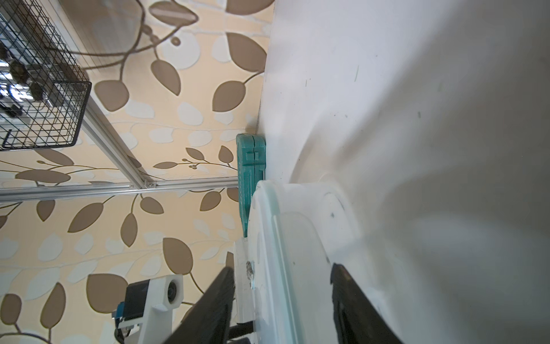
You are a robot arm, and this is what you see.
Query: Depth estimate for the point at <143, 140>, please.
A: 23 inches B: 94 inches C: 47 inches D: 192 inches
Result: A
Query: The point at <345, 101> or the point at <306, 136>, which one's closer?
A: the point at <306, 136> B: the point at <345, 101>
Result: B
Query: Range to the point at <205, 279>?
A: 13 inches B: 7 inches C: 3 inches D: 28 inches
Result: D
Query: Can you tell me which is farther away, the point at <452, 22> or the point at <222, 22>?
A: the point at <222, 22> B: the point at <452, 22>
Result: A
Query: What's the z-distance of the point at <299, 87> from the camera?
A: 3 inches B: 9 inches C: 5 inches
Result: B
